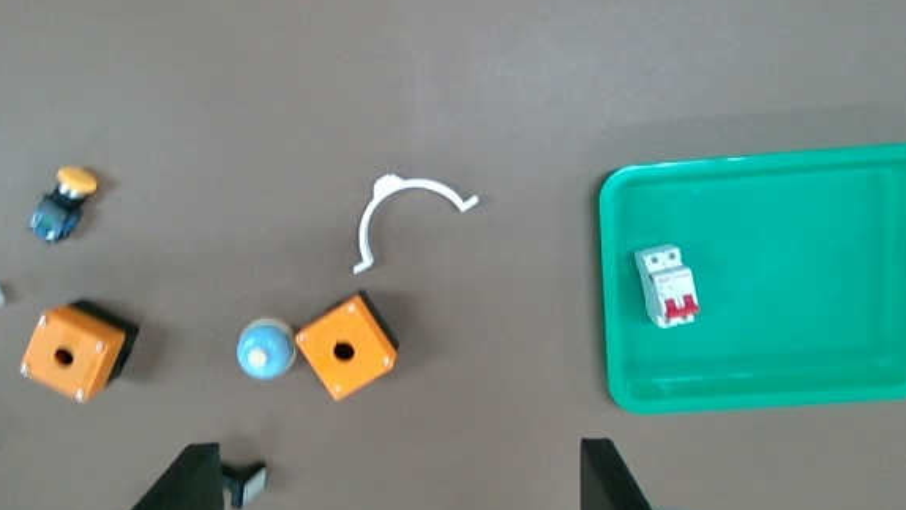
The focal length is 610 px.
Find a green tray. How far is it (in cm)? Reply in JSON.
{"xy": [810, 247], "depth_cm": 63.5}
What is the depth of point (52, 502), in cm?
72.9
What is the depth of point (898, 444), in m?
0.66
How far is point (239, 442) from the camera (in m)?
0.70
